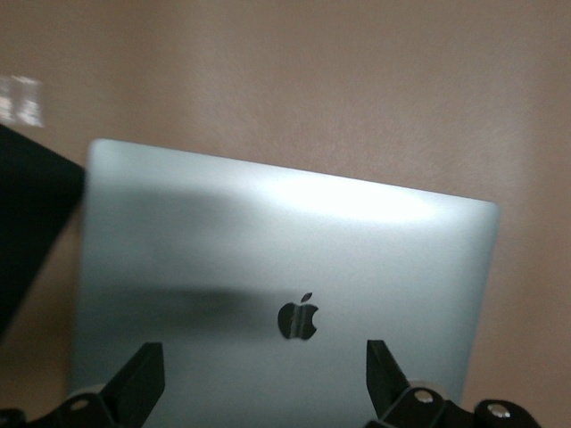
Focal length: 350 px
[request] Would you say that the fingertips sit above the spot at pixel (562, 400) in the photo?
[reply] Yes.
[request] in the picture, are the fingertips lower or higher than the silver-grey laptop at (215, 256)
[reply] The fingertips are lower in the picture.
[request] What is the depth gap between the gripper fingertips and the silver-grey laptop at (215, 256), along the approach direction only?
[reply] Looks like 8.3 cm.
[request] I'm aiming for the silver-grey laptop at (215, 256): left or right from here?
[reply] Looks like left.
